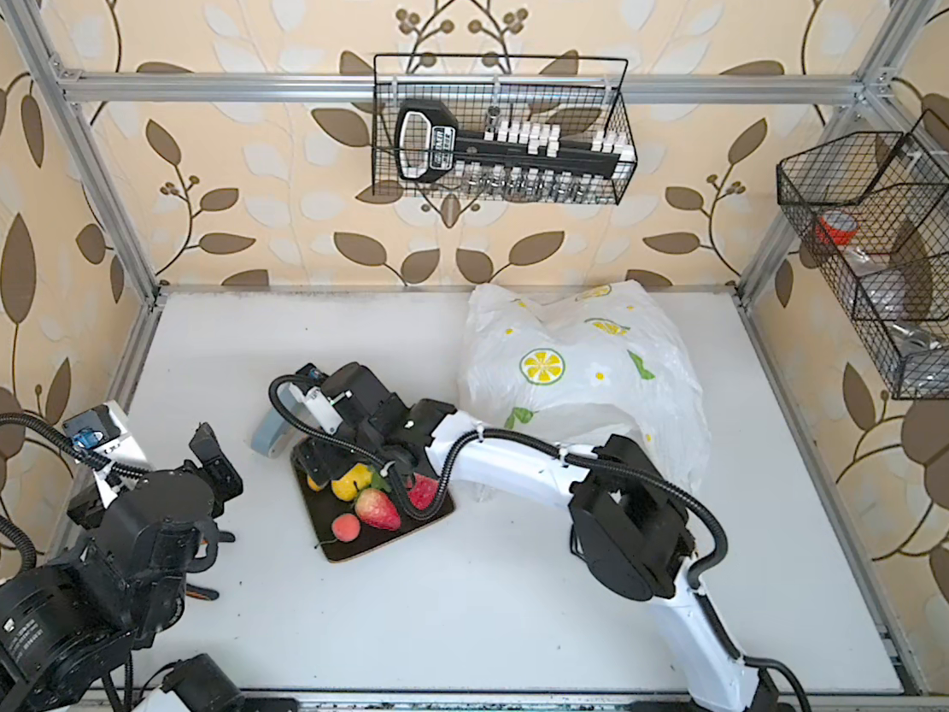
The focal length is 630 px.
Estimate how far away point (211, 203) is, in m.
1.115
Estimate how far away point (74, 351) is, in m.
1.015
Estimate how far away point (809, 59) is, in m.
0.911
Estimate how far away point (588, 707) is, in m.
0.786
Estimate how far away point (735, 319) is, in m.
1.190
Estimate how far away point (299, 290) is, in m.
1.243
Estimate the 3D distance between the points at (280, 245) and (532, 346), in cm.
53.3
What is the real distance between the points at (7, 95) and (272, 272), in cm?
50.8
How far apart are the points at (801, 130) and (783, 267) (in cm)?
27.7
